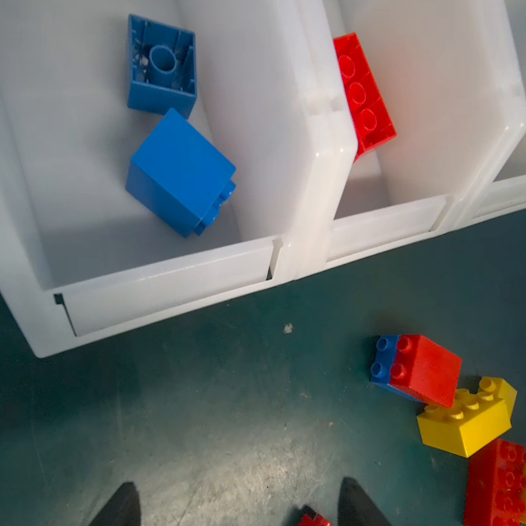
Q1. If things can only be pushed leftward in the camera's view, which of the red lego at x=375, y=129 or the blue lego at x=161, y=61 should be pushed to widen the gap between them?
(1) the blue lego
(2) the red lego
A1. (1)

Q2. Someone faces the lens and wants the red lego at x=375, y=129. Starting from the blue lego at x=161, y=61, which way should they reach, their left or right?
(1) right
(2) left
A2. (2)

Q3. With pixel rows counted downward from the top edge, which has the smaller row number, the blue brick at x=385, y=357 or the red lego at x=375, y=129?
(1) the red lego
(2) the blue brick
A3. (1)

